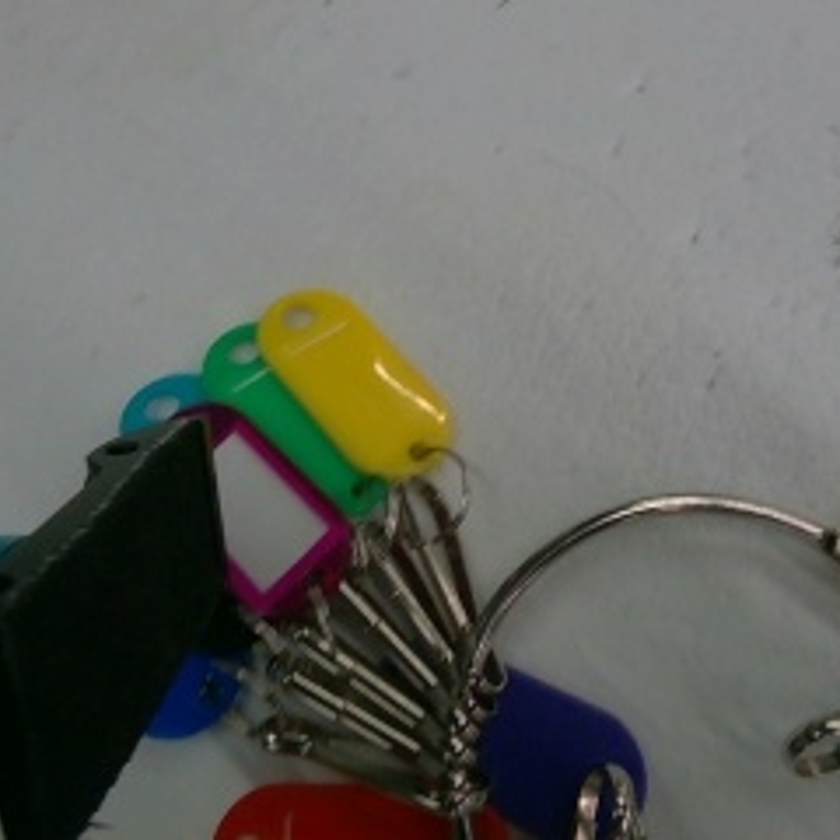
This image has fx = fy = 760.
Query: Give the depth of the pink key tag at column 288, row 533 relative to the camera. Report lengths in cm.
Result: About 12.6 cm.
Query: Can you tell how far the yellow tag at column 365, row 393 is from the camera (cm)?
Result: Roughly 14.3 cm from the viewpoint.
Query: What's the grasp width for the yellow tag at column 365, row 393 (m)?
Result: About 0.021 m.
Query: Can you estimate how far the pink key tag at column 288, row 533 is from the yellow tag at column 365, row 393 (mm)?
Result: That's roughly 31 mm.
